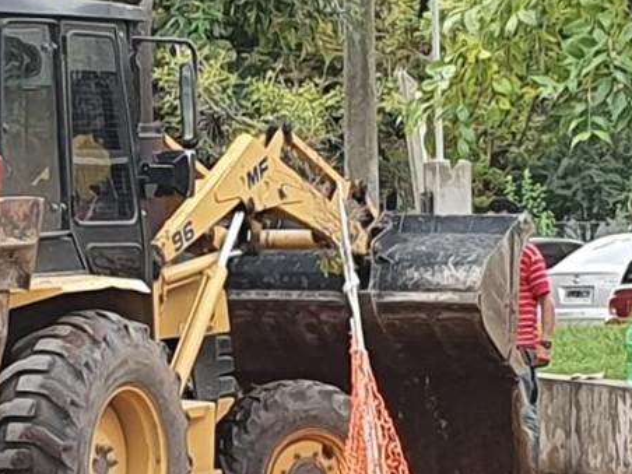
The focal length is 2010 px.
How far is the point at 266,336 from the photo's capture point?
13398mm

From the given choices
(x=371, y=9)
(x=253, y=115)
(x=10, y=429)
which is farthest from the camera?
(x=253, y=115)

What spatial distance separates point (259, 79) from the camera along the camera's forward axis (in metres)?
25.9

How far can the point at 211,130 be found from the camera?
52.7ft

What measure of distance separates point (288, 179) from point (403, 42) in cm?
2757

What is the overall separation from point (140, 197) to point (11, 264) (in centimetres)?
182

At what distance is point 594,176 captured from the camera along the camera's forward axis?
49.7 m

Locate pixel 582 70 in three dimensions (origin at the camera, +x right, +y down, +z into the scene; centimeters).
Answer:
(81, -51, 611)

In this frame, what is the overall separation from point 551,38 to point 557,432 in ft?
24.4

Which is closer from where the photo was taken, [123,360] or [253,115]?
[123,360]

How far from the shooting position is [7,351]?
974 cm

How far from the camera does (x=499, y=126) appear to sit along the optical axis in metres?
7.55

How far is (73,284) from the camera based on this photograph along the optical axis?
395 inches

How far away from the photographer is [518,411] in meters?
13.2

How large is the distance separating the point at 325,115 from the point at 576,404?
1540 centimetres

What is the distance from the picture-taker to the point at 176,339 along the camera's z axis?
37.5ft

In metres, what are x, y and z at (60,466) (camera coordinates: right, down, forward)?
(-1.19, 1.07, 9.32)

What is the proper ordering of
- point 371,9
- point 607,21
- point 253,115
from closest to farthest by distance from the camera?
1. point 607,21
2. point 371,9
3. point 253,115

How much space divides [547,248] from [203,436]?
24.7 meters

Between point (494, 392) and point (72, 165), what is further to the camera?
point (494, 392)

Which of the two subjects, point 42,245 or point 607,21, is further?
point 42,245

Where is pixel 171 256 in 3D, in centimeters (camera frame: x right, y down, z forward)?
(-81, 11, 1130)

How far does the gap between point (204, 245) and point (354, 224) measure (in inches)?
44.3
